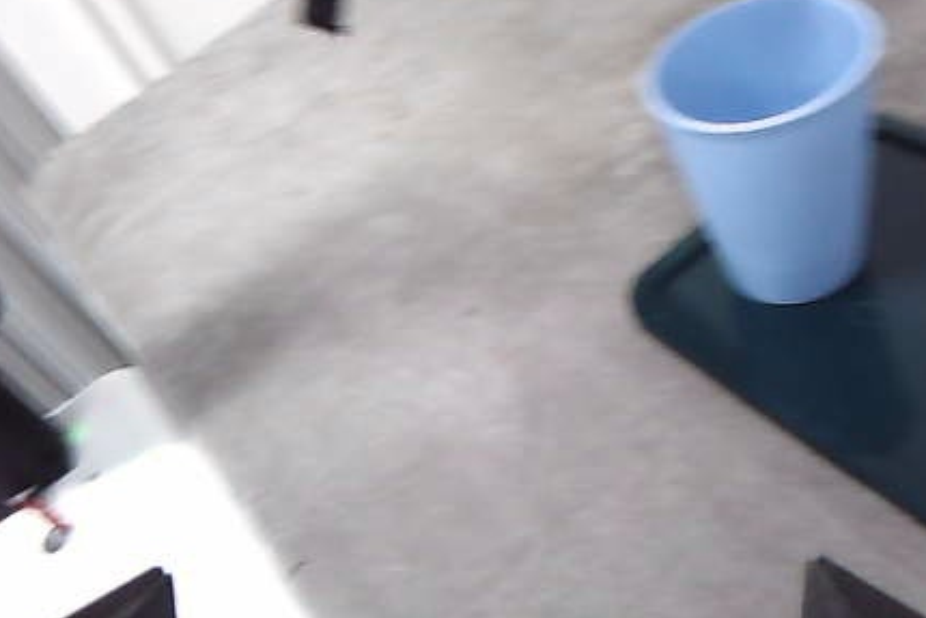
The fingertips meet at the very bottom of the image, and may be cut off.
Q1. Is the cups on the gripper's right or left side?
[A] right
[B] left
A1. [A] right

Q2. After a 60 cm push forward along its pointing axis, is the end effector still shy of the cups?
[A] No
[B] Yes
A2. [A] No

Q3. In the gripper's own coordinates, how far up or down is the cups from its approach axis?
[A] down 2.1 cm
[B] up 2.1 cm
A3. [B] up 2.1 cm

